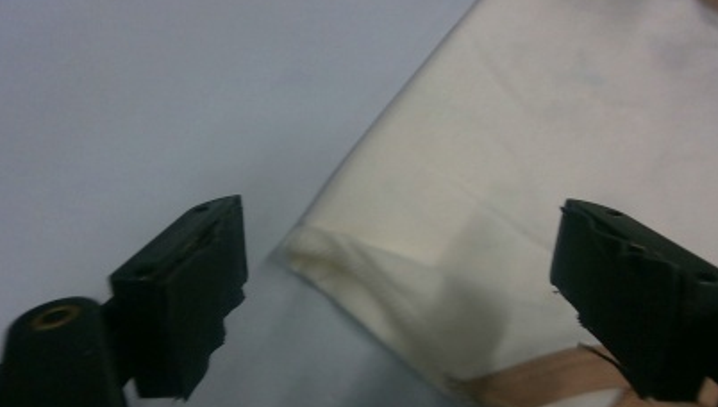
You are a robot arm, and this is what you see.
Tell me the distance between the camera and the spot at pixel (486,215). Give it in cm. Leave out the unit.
14.1

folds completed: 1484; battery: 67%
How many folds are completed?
1484 folds

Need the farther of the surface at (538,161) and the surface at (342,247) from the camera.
surface at (538,161)

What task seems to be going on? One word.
Folding

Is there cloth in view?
Yes, a pale cloth.

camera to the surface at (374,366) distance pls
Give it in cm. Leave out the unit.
11.6

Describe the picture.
Two black gripper fingers hover over a cream-coloured cloth with a brownish strip, lying on a plain grey-white surface.

